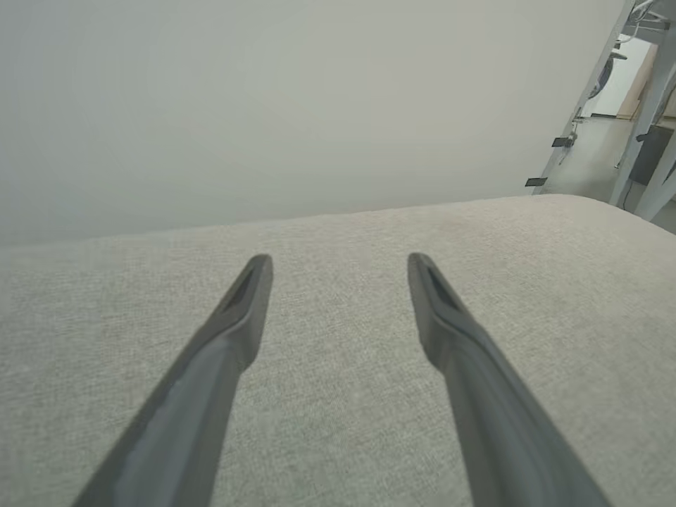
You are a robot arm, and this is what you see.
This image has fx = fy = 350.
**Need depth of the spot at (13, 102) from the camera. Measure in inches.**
14

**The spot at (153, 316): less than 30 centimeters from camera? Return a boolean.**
true

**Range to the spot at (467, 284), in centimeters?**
28

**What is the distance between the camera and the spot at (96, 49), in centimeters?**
35

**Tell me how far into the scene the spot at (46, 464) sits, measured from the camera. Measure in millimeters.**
129

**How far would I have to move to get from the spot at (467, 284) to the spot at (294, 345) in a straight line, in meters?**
0.15

